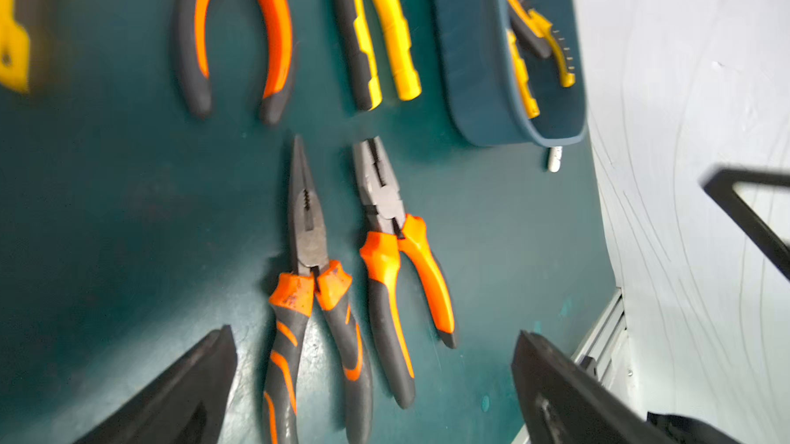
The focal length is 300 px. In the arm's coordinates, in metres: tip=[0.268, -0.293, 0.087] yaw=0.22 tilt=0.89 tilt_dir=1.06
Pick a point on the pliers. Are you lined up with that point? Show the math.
Pliers: at (317, 274)
Spot straight below the gripper: (293, 309)
Offset right in the picture: about 0.016 m
Offset up in the picture: about 0.013 m
Picture right, in the arm's axes = (cos(yaw), sin(yaw)) = (cos(0.22), sin(0.22)) = (0.976, 0.218)
Picture up, in the arm's axes = (-sin(yaw), cos(yaw)) = (-0.218, 0.976)
Move = offset right * picture right + offset up * picture up = 0.016 * (0.976, 0.218) + 0.013 * (-0.218, 0.976) = (0.013, 0.016) m
Goal = tip + move = (0.268, -0.293) + (0.013, 0.016) = (0.281, -0.277) m
Distance to move = sqrt(0.013^2 + 0.016^2) = 0.021 m
Lined up (within 0.02 m)? 0.021 >= 0.02, so no
